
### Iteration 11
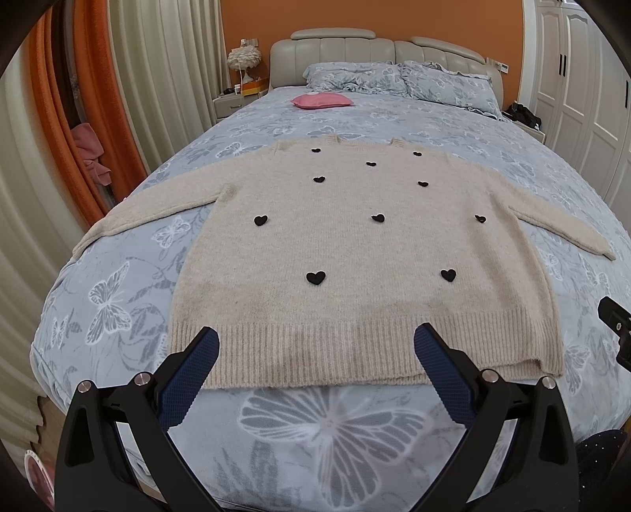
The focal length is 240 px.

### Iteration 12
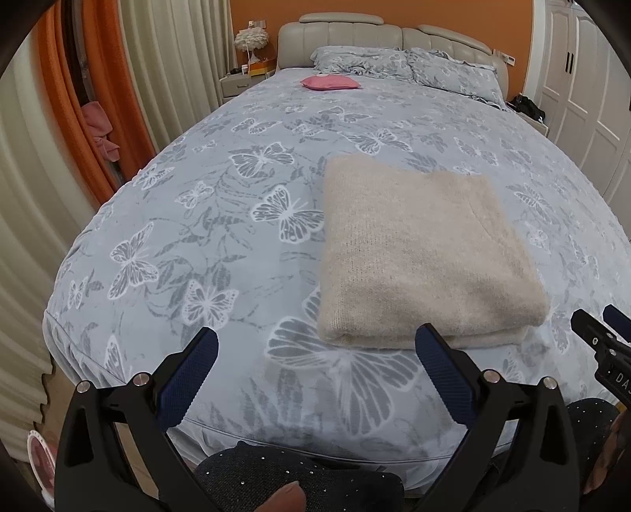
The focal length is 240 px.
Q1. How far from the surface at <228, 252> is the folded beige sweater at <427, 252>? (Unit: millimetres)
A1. 224 millimeters

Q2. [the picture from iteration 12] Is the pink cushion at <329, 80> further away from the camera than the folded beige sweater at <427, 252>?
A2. Yes

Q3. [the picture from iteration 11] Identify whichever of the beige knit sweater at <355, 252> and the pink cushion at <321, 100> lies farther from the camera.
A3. The pink cushion

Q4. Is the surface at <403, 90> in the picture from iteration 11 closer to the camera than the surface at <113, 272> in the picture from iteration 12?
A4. No

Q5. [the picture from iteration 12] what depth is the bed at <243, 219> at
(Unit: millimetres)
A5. 324 millimeters

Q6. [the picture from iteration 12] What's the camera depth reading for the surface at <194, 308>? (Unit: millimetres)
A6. 240 millimeters

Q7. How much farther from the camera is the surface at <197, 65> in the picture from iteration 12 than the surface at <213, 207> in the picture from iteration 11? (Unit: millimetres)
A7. 795 millimeters

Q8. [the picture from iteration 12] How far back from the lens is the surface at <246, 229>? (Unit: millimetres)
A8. 312 millimeters

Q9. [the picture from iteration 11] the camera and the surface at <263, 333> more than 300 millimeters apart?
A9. No

